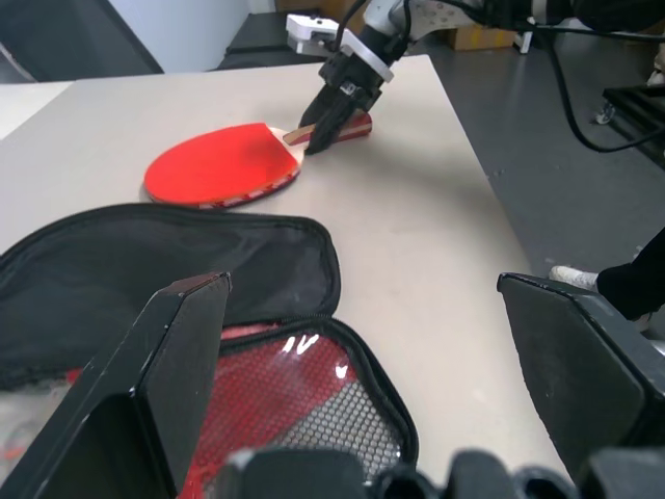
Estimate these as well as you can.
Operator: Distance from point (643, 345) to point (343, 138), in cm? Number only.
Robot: 40.9
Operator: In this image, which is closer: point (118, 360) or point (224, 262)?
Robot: point (118, 360)
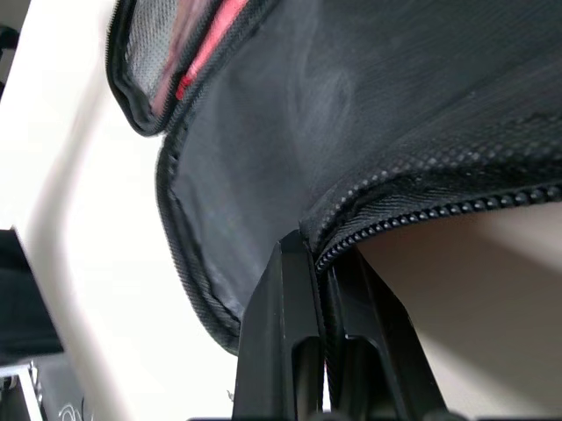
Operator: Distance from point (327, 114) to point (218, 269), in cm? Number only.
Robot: 6.8
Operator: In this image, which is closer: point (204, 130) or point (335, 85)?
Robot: point (335, 85)
